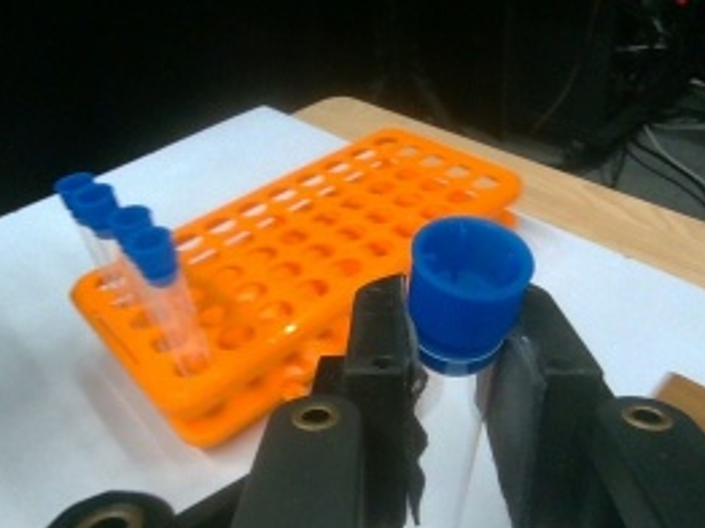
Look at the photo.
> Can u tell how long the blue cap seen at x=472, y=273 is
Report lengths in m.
0.02 m
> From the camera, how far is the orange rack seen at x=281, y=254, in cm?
32 cm
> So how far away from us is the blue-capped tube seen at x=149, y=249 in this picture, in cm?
21 cm
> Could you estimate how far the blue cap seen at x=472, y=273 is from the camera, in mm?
86 mm
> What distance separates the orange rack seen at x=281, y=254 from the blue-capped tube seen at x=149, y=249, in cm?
11 cm
